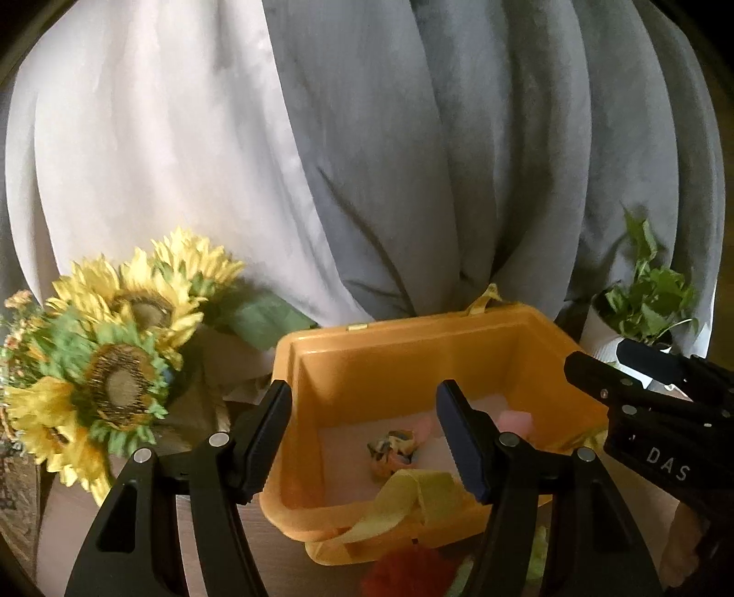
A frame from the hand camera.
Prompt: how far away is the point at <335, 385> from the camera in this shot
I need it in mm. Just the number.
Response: 294

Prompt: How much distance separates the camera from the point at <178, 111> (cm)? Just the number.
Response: 16.9

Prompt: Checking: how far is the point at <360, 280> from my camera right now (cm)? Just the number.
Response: 37.6

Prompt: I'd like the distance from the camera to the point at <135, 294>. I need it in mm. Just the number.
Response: 161

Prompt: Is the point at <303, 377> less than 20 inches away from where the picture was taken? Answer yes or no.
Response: Yes.

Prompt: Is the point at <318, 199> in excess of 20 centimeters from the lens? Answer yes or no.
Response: Yes.

